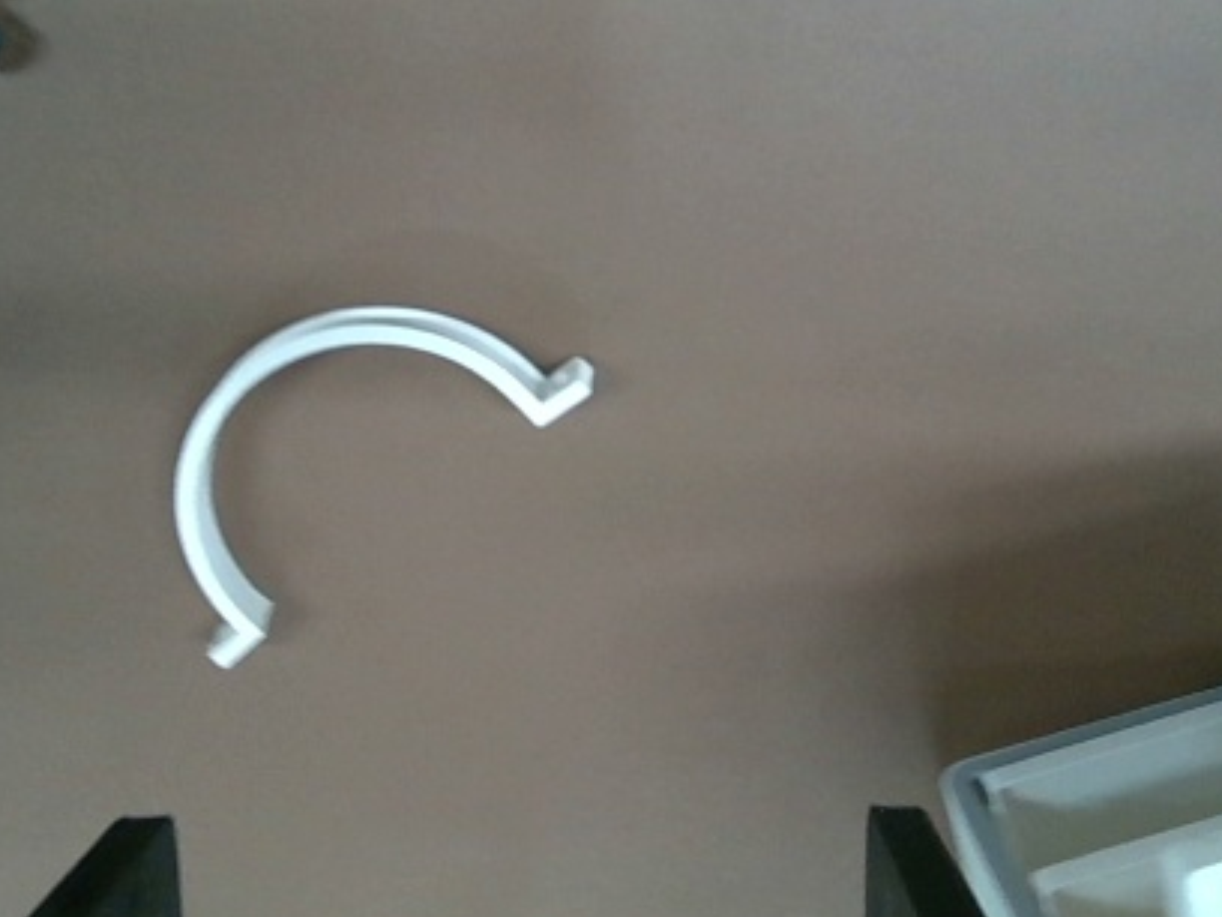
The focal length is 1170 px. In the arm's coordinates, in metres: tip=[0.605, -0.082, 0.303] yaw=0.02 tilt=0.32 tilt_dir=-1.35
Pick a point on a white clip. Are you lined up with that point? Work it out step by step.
White clip: pixel (543, 397)
Where the gripper would land: (517, 245)
Error right in the picture ≈ 0.007 m
Error up in the picture ≈ -0.056 m
Picture right, in the arm's axes = (cos(yaw), sin(yaw)) = (cos(0.02), sin(0.02)) = (1.000, 0.020)
Picture up, in the arm's axes = (-sin(yaw), cos(yaw)) = (-0.020, 1.000)
Move = error right · picture right + error up · picture up = 0.007 · (1.000, 0.020) + (-0.056) · (-0.020, 1.000) = (0.008, -0.056) m
New position = tip + move = (0.605, -0.082) + (0.008, -0.056) = (0.613, -0.138) m
Distance to move = √(0.008² + (-0.056)²) = 0.057 m
Lined up (within 0.02 m)? 0.057 ≥ 0.02, so no
